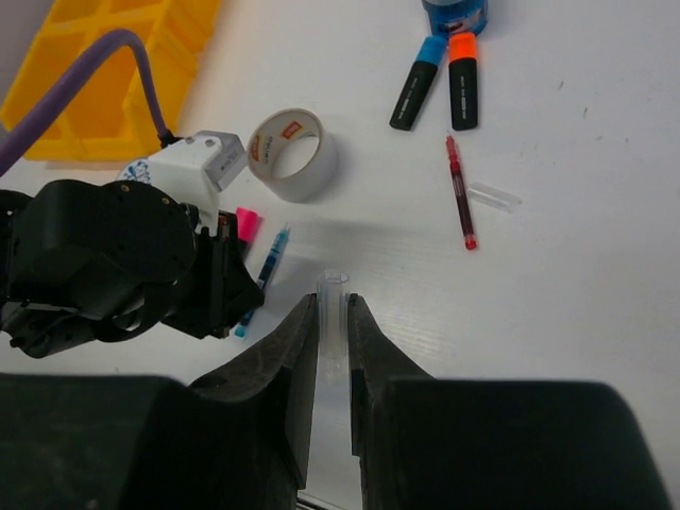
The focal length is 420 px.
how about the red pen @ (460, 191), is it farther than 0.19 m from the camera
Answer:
Yes.
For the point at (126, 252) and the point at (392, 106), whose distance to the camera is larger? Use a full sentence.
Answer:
Of the point at (126, 252) and the point at (392, 106), the one farther from the camera is the point at (392, 106).
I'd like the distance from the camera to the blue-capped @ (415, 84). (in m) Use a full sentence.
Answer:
From the viewpoint of this photo, the blue-capped @ (415, 84) is 0.418 m away.
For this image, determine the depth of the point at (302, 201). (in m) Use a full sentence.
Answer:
The point at (302, 201) lies at roughly 0.438 m from the camera.
